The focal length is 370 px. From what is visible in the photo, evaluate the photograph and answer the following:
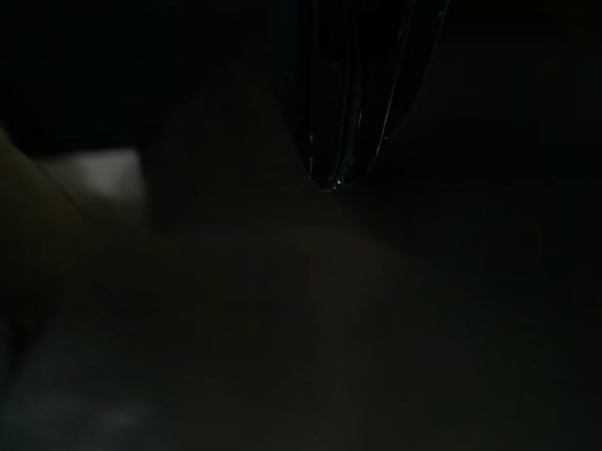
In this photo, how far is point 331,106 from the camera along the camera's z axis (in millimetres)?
76

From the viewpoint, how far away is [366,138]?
86mm

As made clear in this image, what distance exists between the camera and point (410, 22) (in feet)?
0.21

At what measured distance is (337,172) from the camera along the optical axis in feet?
0.32

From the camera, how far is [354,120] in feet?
0.26

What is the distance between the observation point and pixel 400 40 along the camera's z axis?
6.6 cm

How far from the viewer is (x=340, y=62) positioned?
6.7cm
